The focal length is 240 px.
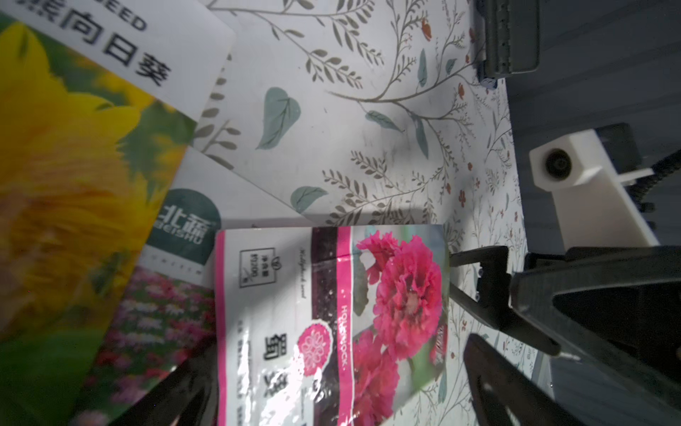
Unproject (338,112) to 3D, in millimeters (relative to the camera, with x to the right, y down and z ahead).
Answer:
(-1, -55, 141)

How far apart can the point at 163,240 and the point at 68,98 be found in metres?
0.047

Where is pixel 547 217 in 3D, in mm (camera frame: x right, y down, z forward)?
(383, 7, 439)

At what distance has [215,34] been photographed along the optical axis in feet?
0.321

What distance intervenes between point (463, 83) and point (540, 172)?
13.3 centimetres

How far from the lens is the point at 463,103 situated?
254 millimetres

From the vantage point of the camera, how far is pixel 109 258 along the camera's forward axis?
0.076m

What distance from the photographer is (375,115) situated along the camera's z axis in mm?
163

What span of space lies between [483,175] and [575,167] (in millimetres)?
146

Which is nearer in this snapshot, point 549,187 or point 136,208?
point 136,208

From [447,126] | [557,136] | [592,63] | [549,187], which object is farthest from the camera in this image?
[557,136]

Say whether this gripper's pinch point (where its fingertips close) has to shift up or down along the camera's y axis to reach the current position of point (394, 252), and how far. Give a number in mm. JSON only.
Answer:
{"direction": "up", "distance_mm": 28}

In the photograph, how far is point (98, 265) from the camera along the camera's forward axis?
74 mm

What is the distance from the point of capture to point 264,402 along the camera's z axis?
3.83 inches

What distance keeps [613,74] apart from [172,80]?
51.1 centimetres

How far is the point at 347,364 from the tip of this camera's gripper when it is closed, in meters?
0.034

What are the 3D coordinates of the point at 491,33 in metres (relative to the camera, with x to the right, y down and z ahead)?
(0.163, -0.181, 0.257)

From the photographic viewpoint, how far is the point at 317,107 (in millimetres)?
131

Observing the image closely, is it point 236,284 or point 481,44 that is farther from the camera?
point 481,44

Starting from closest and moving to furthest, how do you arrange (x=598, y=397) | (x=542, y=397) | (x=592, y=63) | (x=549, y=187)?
1. (x=542, y=397)
2. (x=549, y=187)
3. (x=592, y=63)
4. (x=598, y=397)

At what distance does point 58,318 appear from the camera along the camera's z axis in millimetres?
69

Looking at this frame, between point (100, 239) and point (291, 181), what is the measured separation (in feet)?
0.235

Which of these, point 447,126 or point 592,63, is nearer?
point 447,126

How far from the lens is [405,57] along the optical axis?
18.6 centimetres

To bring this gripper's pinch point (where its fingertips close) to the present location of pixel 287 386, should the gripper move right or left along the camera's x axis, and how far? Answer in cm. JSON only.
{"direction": "left", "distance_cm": 2.3}

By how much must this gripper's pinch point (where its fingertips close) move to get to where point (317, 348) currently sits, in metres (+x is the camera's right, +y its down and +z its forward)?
(-0.011, 0.009, 0.016)

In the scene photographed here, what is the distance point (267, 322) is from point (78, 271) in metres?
0.062
